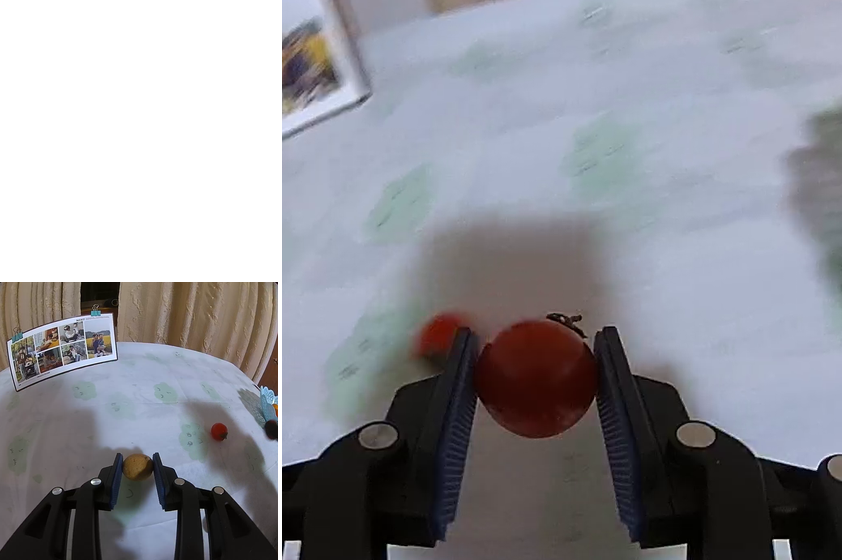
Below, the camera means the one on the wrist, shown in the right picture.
Width of the dark red tomato located at (x=536, y=377) please. Answer: around 28 mm
Compute the depth of the dark red tomato located at (x=536, y=377) in camera coordinates. Answer: around 105 mm
